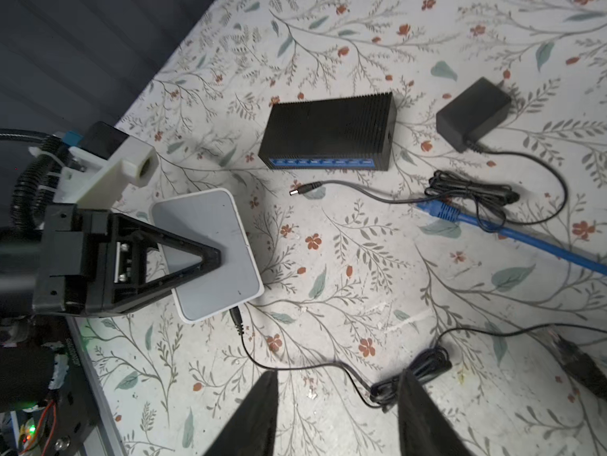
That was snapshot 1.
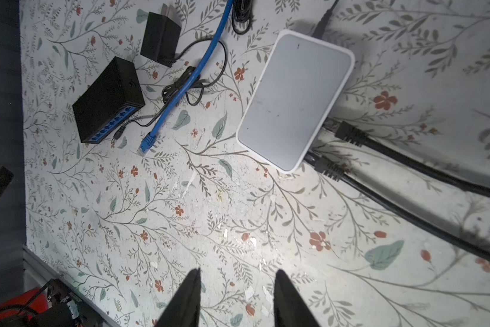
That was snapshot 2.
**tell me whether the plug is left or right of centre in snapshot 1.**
right

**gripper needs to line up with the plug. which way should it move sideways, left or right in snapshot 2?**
left

